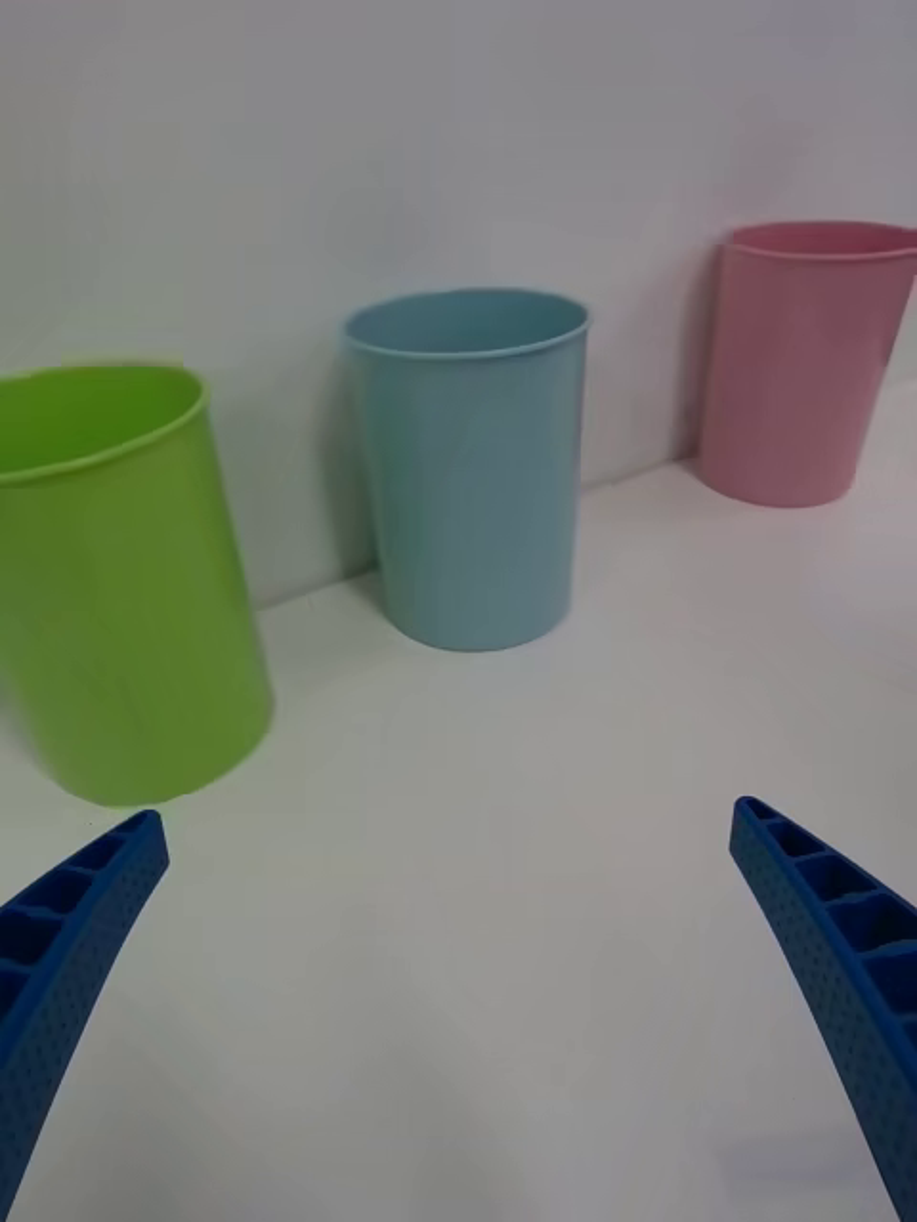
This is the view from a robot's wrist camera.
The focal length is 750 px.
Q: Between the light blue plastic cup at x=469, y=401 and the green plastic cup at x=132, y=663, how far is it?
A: approximately 9.6 inches
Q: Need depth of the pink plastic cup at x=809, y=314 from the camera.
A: approximately 24.2 inches
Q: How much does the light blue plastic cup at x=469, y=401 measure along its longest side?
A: approximately 10.5 inches
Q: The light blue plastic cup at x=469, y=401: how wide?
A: approximately 5.7 inches
